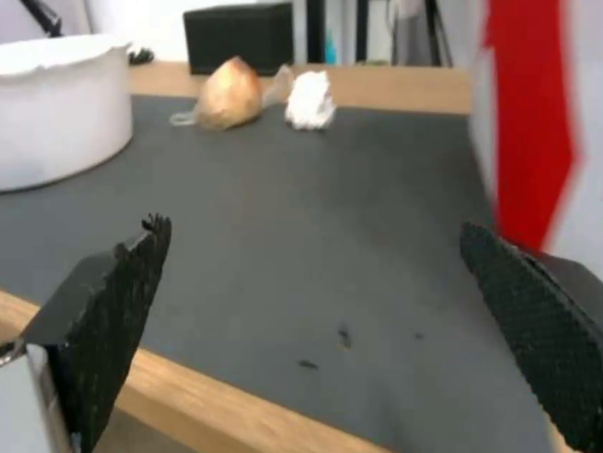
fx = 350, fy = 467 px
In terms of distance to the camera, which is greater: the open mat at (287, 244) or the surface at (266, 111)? The surface at (266, 111).
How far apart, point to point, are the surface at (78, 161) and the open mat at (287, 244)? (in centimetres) 26.1 cm.
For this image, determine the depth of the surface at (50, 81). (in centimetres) 32.3 cm.
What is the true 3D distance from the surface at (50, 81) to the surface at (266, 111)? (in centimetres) 26.6 cm.
